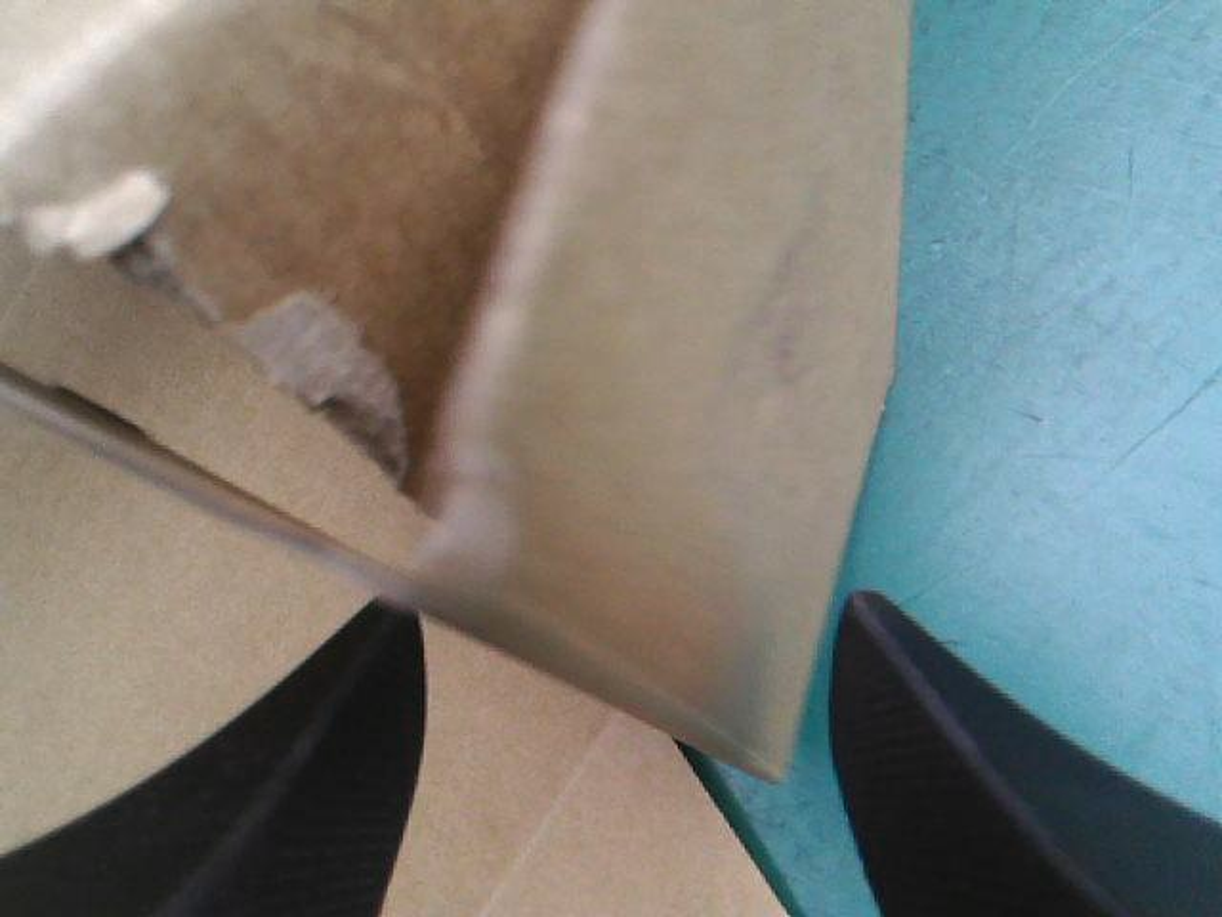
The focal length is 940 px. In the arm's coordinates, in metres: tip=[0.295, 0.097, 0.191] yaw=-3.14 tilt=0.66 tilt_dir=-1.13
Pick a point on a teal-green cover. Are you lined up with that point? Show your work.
Teal-green cover: at (1070, 287)
Where the gripper would land, going straight down: (759, 649)
Error right in the image ≈ 0.075 m
Error up in the image ≈ 0.087 m
Image right, in the arm's axes = (cos(yaw), sin(yaw)) = (cos(-3.14), sin(-3.14)) = (-1.000, -0.002)
Image up, in the arm's axes = (-sin(yaw), cos(yaw)) = (0.002, -1.000)
Move = error right * image right + error up * image up = 0.075 * (-1.000, -0.002) + 0.087 * (0.002, -1.000) = (-0.075, -0.087) m
New position = tip + move = (0.295, 0.097) + (-0.075, -0.087) = (0.220, 0.010) m
Length of the move = sqrt((-0.075)^2 + (-0.087)^2) = 0.115 m
Lined up (within 0.02 m)? 0.115 >= 0.02, so no
